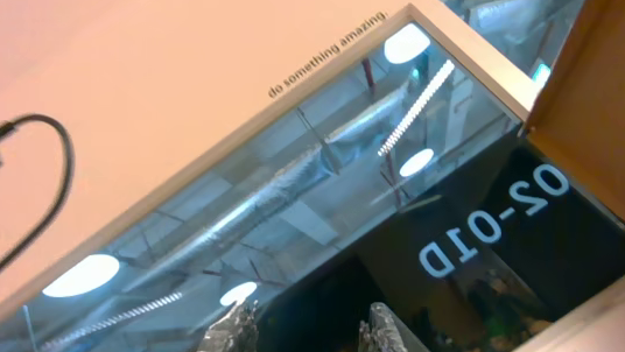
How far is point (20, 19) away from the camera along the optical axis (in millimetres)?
1381

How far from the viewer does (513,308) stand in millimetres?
902

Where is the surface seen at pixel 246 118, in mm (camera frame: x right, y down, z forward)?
(-198, -173, 1140)

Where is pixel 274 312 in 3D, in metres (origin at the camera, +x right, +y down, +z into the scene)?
(-0.110, 0.397, 1.093)

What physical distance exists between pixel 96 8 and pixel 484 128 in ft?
4.49

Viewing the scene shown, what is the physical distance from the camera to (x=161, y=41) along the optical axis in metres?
1.25

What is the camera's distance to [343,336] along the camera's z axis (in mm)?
999

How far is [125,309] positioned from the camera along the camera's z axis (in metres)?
2.03

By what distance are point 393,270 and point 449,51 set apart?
65.4 cm

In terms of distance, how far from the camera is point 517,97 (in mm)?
979

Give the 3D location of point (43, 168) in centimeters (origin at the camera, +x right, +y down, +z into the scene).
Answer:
(-87.5, -2.5, 122.0)

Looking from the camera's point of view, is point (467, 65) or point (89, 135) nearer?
point (467, 65)

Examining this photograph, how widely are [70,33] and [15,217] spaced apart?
25.93 inches

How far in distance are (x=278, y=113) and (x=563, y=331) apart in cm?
90.8

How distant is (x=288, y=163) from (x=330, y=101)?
0.46 m

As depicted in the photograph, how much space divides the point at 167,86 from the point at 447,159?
0.89m

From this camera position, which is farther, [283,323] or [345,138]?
[345,138]

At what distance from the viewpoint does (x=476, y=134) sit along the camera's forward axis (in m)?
1.08

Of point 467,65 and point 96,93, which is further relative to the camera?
point 96,93

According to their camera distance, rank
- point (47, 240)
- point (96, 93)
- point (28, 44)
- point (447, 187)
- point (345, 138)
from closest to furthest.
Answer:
point (447, 187)
point (47, 240)
point (96, 93)
point (28, 44)
point (345, 138)

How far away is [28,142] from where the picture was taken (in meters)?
1.26

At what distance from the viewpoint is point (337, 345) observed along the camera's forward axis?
0.99m

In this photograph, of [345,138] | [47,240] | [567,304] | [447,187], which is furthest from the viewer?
[345,138]
